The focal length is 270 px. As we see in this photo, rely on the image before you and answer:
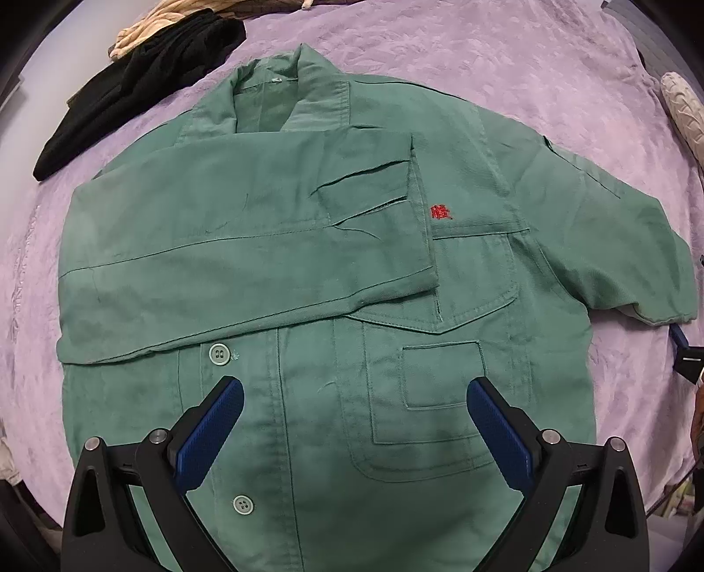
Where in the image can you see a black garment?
(132, 88)

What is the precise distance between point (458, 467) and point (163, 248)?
26.7 centimetres

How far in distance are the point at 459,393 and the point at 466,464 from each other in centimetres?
5.2

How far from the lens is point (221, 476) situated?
0.461 ft

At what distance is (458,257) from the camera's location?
0.575ft

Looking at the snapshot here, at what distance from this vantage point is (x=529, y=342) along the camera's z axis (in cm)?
16.4

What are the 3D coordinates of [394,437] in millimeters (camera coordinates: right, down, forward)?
(26, 88, 153)

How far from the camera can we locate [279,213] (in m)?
0.181

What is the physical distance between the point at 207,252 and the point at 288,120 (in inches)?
5.54

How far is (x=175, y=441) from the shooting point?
0.060m

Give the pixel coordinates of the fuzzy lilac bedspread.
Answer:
(506,66)

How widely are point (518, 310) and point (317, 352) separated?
0.473 feet

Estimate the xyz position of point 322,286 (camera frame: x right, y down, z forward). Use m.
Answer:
(-0.019, -0.007, 0.171)

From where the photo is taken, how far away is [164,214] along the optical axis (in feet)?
0.587

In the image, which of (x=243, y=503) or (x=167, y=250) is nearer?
(x=243, y=503)

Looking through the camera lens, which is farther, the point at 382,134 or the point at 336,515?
the point at 382,134

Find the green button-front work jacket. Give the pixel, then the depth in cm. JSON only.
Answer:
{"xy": [352, 308], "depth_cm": 17.0}

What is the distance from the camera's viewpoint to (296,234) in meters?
0.178

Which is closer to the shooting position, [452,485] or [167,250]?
[452,485]

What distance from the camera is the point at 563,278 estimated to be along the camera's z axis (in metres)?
0.167
